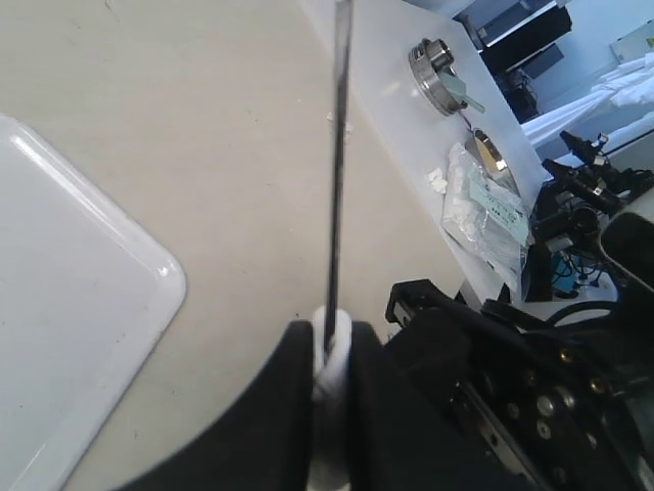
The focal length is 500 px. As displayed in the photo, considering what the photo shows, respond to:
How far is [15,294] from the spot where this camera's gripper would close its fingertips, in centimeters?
28.3

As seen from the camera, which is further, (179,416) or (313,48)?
(313,48)

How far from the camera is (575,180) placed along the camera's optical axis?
1.380 metres

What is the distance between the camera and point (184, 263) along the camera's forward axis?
43.8 centimetres

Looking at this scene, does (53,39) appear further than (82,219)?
Yes

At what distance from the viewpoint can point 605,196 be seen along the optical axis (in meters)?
1.351

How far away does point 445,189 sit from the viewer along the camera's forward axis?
3.300 ft

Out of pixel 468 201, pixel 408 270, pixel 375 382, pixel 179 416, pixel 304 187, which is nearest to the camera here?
pixel 375 382

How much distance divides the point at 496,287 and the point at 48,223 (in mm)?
823

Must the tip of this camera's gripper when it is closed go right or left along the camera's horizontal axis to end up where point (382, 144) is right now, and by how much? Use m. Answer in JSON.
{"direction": "right", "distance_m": 0.099}

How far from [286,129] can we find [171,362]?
14.92 inches

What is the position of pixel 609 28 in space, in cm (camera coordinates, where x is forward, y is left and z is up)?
(491.2, -273.7, 187.4)

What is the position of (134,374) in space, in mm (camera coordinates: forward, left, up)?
(350, 132, -105)

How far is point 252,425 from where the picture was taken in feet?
0.243

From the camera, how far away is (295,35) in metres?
0.844

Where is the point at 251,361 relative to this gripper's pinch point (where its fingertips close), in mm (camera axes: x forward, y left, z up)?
(323, 67, -90)

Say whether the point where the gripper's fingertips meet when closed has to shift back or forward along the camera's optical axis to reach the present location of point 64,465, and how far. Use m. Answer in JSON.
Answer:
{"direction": "forward", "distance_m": 0.175}

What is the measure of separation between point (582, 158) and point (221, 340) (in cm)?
170.3

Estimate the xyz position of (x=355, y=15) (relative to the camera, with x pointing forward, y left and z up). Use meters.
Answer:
(1.135, -0.064, 0.462)

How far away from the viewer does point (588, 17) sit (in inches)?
194.78

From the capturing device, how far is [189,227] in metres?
0.462

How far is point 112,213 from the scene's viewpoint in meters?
0.399

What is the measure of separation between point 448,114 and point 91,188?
1069 millimetres

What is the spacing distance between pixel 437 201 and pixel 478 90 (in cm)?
100.5

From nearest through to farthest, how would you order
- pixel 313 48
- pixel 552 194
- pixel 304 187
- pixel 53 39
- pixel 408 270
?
pixel 53 39
pixel 304 187
pixel 408 270
pixel 313 48
pixel 552 194

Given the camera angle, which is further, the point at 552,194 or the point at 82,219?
the point at 552,194

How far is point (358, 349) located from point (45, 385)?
28.5cm
